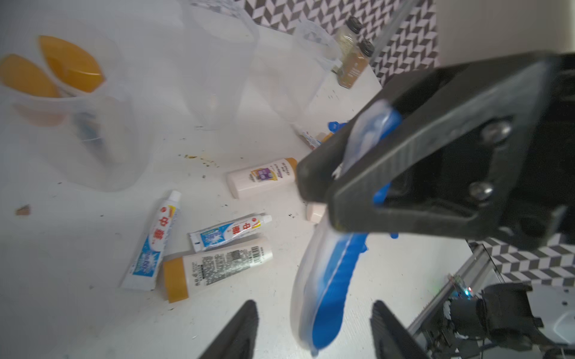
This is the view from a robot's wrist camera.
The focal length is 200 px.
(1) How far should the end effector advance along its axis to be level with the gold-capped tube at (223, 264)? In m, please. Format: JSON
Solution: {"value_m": 0.115}
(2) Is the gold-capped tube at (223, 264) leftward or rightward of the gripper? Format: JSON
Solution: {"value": "left"}
